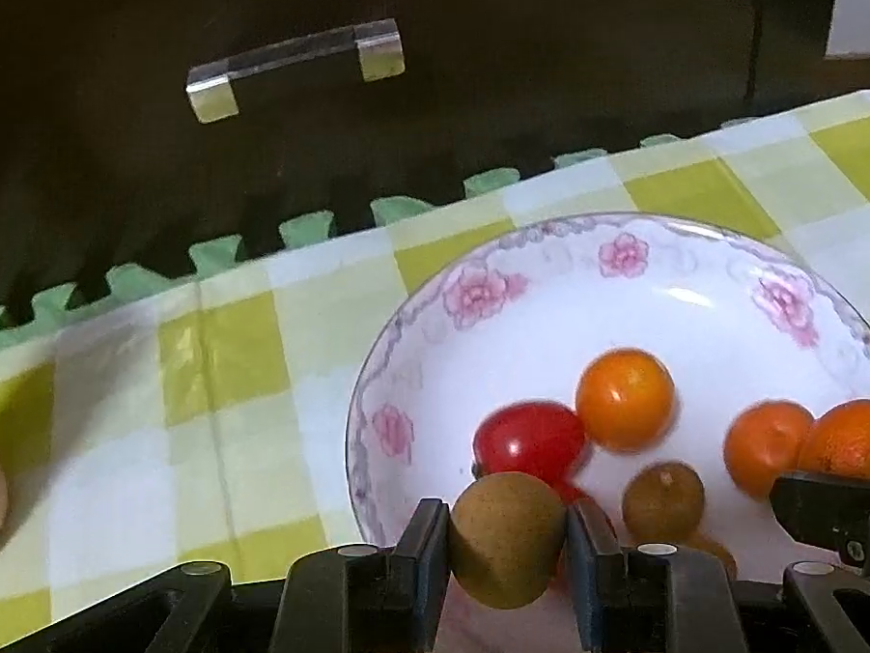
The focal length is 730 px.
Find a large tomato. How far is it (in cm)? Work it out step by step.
Location: (535, 439)
Edge pixels: (476, 431), (585, 447)
Size in pixels = √((585 − 476)² + (447 − 431)²) = 110 px
True size ≈ 3.5 cm
Depth = focal length × true size ÷ size in pixels = 730 × 3.5 ÷ 110 = 23.2 cm
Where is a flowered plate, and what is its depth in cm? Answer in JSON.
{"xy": [514, 321], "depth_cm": 27.2}
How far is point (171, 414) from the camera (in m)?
0.268
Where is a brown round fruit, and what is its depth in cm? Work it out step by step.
Location: (663, 499)
Edge pixels: (622, 501), (704, 501)
Size in pixels = 704 − 622 = 82 px
True size ≈ 2.5 cm
Depth = focal length × true size ÷ size in pixels = 730 × 2.5 ÷ 82 = 22.3 cm
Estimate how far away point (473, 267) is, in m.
0.266
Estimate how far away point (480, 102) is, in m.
0.323
